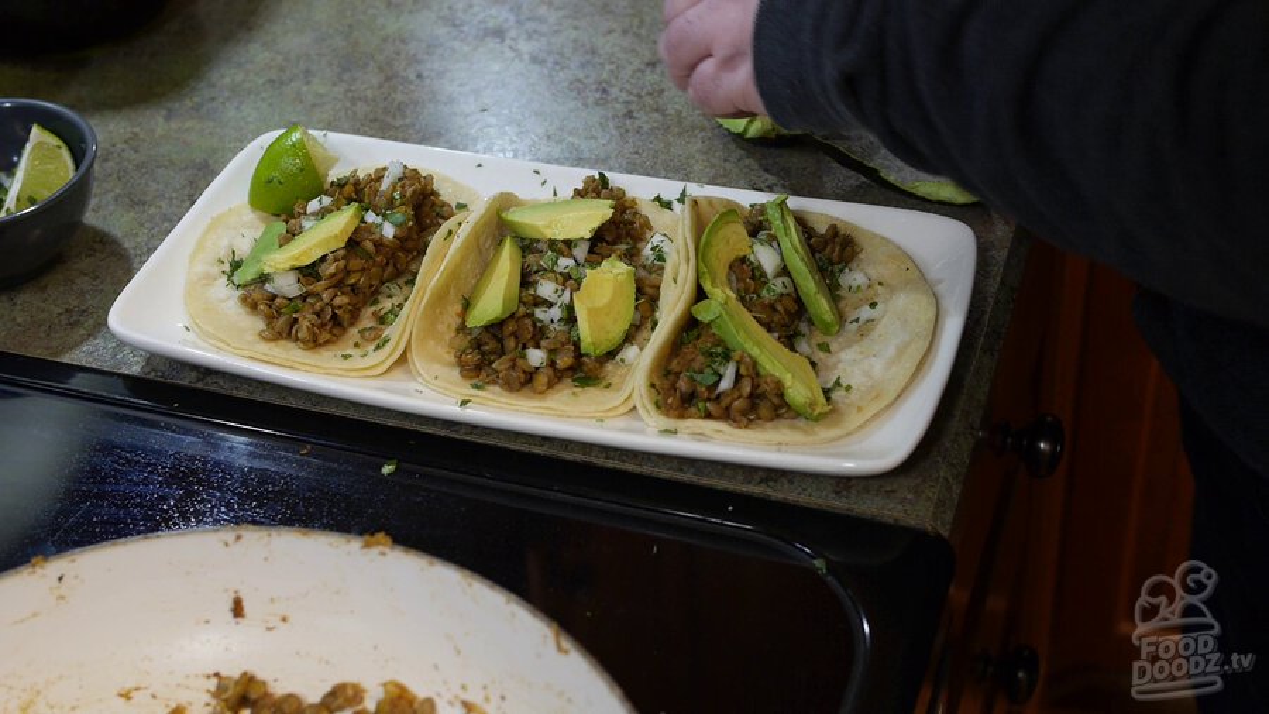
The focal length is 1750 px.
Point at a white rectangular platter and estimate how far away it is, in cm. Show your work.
Location: (396, 391)
Edge pixels: (143, 271), (953, 349)
Span in the image = √((953 − 143)² + (349 − 271)²) = 814 px
Physical span ≈ 34.7 cm
Distance from the camera = focal length × physical span ÷ span in the image = 1750 × 34.7 ÷ 814 = 74.6 cm
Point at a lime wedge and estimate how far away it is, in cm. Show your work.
Location: (289, 172)
Edge pixels: (257, 209), (316, 140)
Span in the image = √((316 − 257)² + (209 − 140)²) = 91 px
Physical span ≈ 4.2 cm
Distance from the camera = focal length × physical span ÷ span in the image = 1750 × 4.2 ÷ 91 = 80.8 cm
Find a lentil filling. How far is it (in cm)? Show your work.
Location: (354, 261)
Edge pixels: (281, 337), (430, 177)
Span in the image = √((430 − 281)² + (337 − 177)²) = 219 px
Physical span ≈ 9.7 cm
Distance from the camera = focal length × physical span ÷ span in the image = 1750 × 9.7 ÷ 219 = 77.5 cm
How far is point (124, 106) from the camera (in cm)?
92.9
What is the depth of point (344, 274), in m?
0.77
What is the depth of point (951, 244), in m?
0.75
